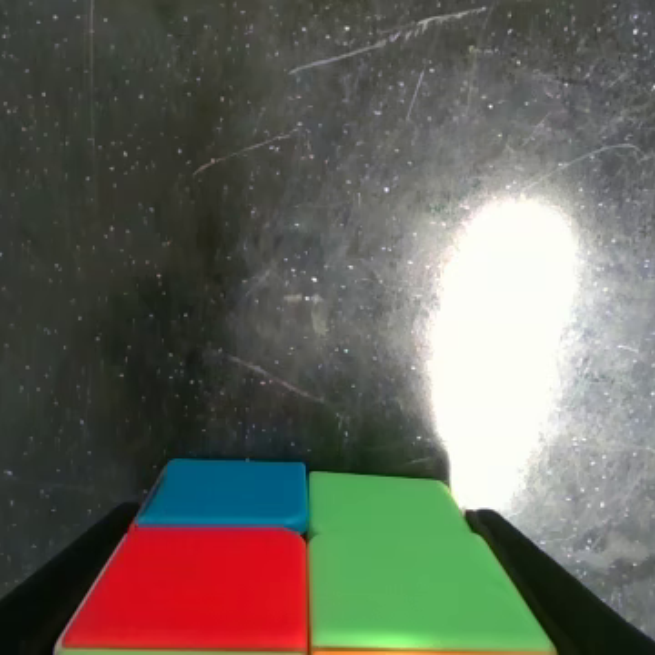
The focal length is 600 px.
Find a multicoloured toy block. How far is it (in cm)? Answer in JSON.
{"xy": [217, 583], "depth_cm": 7.2}
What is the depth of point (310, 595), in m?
0.072
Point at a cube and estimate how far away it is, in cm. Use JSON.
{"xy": [213, 492], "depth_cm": 9.5}
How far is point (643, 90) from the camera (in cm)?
10.3
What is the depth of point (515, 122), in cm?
10.4
